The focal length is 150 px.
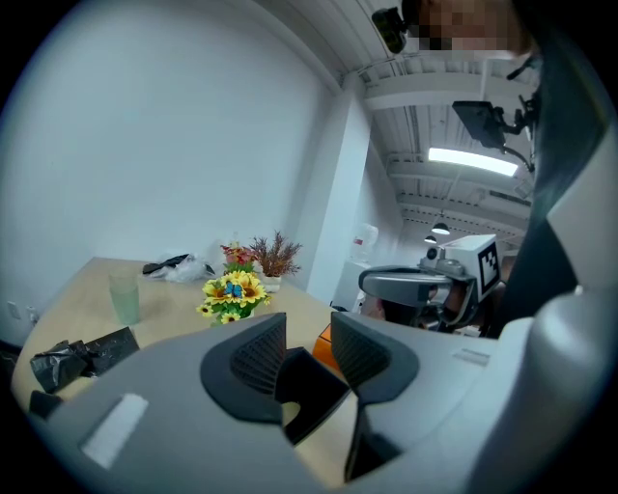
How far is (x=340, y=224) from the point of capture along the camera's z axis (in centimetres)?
129.5

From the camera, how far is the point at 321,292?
4.399ft

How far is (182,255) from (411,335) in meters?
0.919

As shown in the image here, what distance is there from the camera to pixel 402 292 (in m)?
0.135

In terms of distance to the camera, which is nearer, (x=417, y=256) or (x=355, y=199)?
(x=355, y=199)

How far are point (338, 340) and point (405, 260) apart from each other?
6.129m

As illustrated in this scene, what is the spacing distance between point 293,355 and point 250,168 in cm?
94.8

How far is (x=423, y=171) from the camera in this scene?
2.431 m

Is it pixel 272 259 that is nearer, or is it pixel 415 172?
pixel 272 259

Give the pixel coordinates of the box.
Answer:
[307, 384]

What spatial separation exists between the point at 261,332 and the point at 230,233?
0.873 metres

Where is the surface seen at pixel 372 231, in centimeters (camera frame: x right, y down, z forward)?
(74.5, -17.2, 163.5)

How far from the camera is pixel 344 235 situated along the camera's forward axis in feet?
4.555

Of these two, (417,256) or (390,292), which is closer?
(390,292)

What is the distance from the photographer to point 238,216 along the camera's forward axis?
0.836 metres

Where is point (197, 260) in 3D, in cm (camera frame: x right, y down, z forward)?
(-51.8, 6.7, 58.0)

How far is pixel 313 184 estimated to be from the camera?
119.7cm

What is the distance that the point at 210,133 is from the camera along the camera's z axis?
0.566 metres
